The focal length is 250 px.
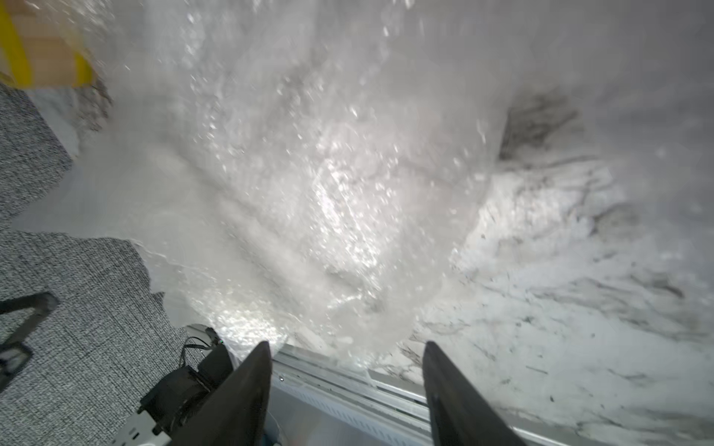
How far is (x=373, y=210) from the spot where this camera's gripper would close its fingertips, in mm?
105

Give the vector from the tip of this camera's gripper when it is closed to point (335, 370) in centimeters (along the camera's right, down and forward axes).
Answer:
(-1.6, 13.6, 22.8)

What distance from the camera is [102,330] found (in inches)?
23.00

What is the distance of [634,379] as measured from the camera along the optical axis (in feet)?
0.46

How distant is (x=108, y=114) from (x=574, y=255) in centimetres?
52.3

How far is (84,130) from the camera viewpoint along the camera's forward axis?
417 millimetres

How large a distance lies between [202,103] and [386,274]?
223 millimetres

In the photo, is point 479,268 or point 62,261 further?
point 62,261

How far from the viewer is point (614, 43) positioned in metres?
0.09

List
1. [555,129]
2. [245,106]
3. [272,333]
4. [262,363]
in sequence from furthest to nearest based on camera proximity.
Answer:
[272,333] > [245,106] > [555,129] > [262,363]

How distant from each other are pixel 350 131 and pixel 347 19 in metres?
0.06

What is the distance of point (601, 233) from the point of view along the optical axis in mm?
120

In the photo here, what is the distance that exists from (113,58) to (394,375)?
1.462 feet

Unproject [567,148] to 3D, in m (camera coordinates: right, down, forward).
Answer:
(0.099, -0.028, 0.113)

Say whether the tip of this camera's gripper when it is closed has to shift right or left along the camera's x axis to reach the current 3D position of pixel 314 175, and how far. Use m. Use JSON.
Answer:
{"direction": "left", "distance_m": 0.027}

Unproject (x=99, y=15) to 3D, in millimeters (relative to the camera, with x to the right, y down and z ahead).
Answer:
(-255, -192, 255)

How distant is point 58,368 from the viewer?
531 mm

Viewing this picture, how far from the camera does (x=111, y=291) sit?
602 mm

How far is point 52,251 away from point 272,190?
65.0cm

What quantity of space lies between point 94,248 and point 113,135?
0.38 meters

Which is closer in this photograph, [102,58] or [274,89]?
[274,89]

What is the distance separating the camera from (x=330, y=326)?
282 millimetres

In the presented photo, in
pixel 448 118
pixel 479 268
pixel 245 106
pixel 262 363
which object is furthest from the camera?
pixel 245 106

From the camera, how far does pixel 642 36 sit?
0.09 meters

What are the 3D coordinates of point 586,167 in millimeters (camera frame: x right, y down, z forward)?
(107, -21, 112)

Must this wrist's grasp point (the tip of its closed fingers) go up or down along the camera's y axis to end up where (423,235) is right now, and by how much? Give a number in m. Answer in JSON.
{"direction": "up", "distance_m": 0.039}

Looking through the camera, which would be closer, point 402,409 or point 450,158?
point 450,158
